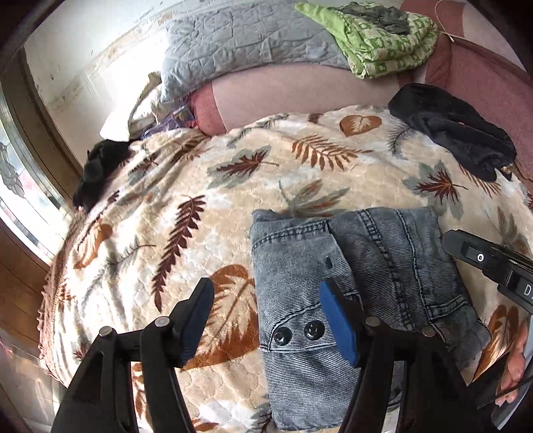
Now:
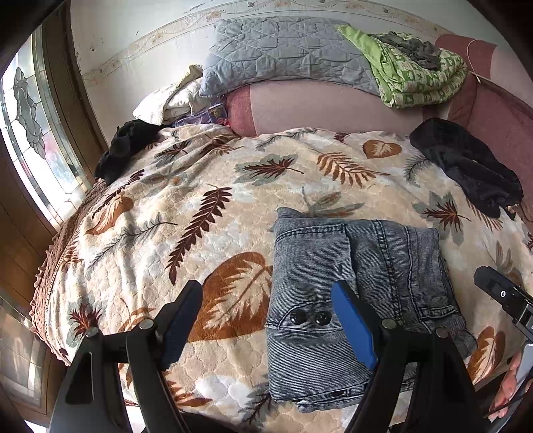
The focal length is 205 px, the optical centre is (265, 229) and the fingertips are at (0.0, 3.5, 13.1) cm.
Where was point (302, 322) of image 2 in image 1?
[287, 342]
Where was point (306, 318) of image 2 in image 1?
[291, 336]
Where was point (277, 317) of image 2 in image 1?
[264, 339]
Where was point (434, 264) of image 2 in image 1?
[438, 246]
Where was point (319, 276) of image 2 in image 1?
[303, 280]
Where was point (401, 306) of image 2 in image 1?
[408, 307]
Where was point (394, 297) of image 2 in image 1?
[399, 297]
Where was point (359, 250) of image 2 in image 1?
[350, 246]
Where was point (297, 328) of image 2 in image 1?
[284, 350]
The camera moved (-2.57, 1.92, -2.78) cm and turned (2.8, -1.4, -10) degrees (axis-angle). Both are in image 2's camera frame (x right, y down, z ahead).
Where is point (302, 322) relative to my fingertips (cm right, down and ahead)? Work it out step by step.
In image 1: (287, 342)
Lens distortion: too large to triangulate
Depth ≈ 16.6 cm
Right of the camera ≈ 3.3 cm
Down from the camera ≈ 8.2 cm
Offset = (right, down, depth) − fingertips = (3.3, 8.2, 16.6) − (0.0, 3.5, 13.1) = (3.3, 4.7, 3.5) cm
Between the fingers? no
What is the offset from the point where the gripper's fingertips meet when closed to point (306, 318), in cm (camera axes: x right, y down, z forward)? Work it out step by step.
In image 1: (291, 336)
Lens distortion: too large to triangulate
Depth ≈ 16.8 cm
Right of the camera ≈ 3.6 cm
Down from the camera ≈ 8.0 cm
Offset = (right, down, depth) − fingertips = (3.6, 8.0, 16.8) − (0.0, 3.5, 13.1) = (3.6, 4.5, 3.7) cm
Between the fingers? no
